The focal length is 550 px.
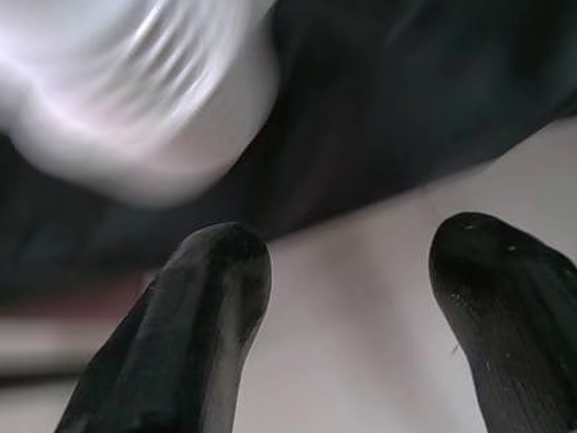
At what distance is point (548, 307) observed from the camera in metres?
0.066

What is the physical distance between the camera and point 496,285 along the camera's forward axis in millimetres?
75

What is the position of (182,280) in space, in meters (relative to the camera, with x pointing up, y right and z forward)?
(-0.009, -0.014, 0.073)

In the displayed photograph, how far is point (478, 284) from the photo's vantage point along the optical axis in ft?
0.267

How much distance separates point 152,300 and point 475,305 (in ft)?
0.158

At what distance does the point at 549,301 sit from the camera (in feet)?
0.219

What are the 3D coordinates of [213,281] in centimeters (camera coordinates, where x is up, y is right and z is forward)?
(-0.9, -1.0, 7.5)

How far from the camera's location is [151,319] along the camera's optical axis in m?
0.067

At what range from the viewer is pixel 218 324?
0.231 feet

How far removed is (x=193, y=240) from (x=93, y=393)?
0.031 m

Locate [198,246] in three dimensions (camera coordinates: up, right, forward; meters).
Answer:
(-0.004, -0.013, 0.082)

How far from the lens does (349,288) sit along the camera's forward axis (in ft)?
2.659

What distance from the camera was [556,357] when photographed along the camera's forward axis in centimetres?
6.2

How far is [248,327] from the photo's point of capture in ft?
0.296
